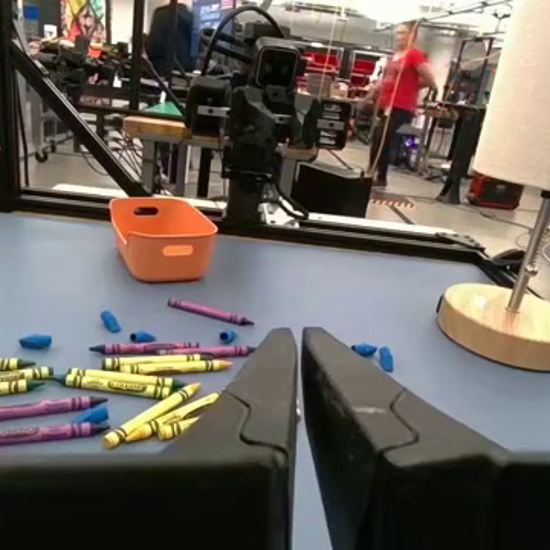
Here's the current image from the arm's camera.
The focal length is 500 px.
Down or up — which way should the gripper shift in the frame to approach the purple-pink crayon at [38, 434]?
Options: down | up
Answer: down
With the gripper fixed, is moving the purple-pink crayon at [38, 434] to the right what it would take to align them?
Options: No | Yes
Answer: Yes
